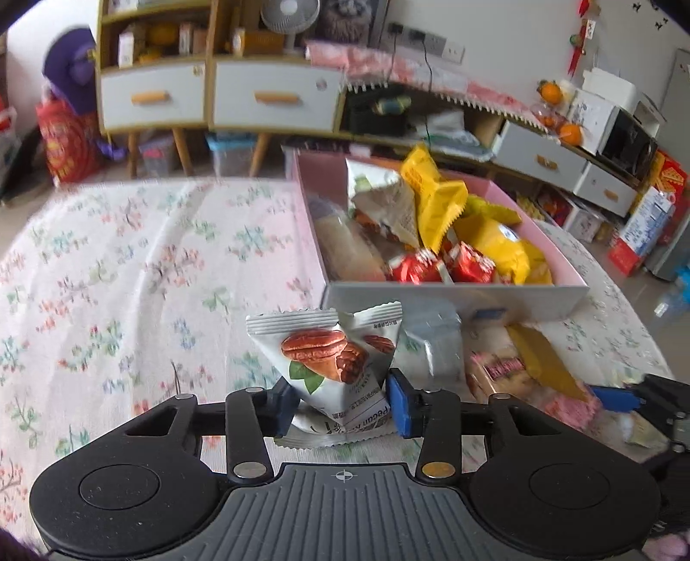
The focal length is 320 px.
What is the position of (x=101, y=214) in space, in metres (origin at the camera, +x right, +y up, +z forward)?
(-0.249, 0.086, 0.251)

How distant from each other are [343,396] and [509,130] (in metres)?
1.11

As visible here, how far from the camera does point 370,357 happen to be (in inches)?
4.98

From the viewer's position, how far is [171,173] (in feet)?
3.04

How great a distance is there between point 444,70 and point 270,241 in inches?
37.89

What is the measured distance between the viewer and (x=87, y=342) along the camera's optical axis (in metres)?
0.16

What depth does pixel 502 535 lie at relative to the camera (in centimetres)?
3.9

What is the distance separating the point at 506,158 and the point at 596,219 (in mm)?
679

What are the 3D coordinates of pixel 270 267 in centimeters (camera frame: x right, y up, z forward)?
(-5.8, 2.4, 24.3)

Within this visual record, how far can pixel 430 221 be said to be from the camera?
0.26 meters

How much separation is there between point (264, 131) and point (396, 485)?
100.4 cm

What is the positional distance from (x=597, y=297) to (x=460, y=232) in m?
0.22

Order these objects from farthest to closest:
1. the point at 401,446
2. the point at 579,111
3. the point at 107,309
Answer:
the point at 579,111, the point at 107,309, the point at 401,446

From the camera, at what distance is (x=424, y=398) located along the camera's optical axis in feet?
0.33

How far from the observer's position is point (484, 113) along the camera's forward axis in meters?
0.93

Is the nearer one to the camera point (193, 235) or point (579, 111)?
point (193, 235)

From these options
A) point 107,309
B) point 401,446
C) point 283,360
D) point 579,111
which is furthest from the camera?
point 579,111

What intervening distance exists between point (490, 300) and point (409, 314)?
0.200 ft

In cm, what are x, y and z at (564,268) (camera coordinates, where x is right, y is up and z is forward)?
(21.7, 3.0, 26.6)

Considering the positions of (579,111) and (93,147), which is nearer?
(93,147)

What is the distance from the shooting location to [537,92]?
3.250 ft

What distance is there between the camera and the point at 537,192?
4.531ft

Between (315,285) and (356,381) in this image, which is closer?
(356,381)
